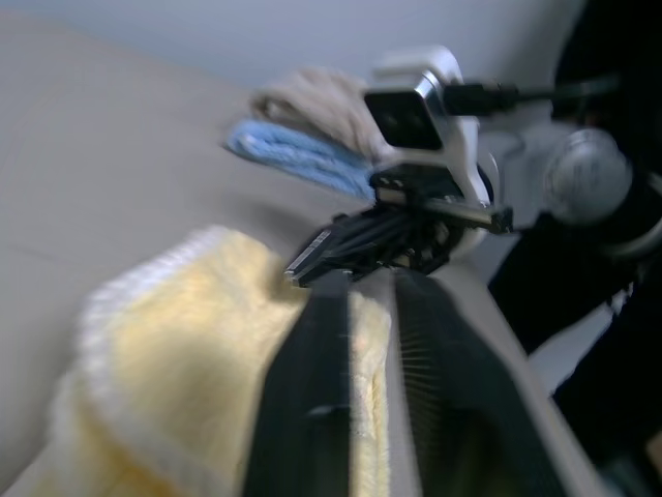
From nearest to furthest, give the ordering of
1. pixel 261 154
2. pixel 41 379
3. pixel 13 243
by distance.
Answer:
1. pixel 41 379
2. pixel 13 243
3. pixel 261 154

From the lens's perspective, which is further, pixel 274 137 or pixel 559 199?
pixel 274 137

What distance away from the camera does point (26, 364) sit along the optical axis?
0.160 meters

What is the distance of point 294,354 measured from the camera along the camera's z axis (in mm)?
67

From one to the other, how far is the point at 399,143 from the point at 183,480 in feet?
0.641

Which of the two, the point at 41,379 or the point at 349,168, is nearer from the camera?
the point at 41,379

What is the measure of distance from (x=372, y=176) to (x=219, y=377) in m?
0.141

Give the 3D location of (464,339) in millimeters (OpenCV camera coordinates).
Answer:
(23, 15, 70)

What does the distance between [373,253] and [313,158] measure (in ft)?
0.807

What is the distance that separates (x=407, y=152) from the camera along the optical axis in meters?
0.240

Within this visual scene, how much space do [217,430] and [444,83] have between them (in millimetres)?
178

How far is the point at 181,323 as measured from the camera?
0.151m

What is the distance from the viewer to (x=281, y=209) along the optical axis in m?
0.357

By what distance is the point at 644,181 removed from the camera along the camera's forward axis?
0.970 ft

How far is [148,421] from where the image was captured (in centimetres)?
11.6

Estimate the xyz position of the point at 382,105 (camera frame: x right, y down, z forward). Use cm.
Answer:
(2.7, -7.8, 21.8)

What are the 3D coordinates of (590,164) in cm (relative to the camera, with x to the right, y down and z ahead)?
(17.6, -5.8, 27.4)

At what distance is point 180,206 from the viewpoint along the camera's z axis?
0.300 meters

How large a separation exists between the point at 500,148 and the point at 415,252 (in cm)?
9.8

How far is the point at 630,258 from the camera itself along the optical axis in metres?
0.328

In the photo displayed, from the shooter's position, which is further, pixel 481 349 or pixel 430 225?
pixel 430 225

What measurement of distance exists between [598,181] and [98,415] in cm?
31.5

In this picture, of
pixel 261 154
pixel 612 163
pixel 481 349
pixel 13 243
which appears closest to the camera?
pixel 481 349
